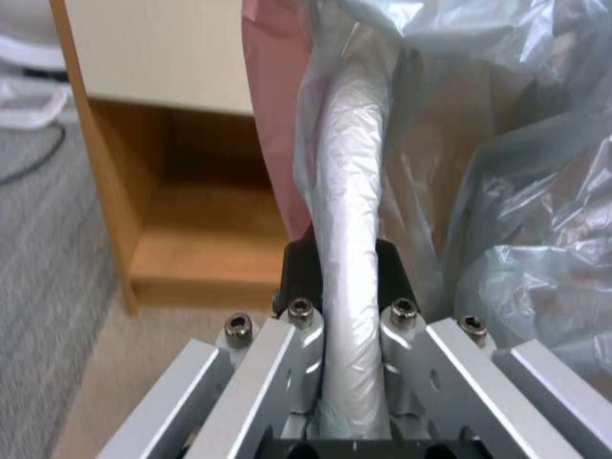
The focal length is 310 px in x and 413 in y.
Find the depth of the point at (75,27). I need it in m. 0.292 m from the camera.
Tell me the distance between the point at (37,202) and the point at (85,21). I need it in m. It's about 0.464 m.
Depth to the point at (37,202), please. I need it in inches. About 23.9 in from the camera.
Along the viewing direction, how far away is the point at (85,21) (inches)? 11.4 in from the camera.
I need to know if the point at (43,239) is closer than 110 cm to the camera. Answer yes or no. Yes
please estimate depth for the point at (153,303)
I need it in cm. The depth is 49.7 cm.
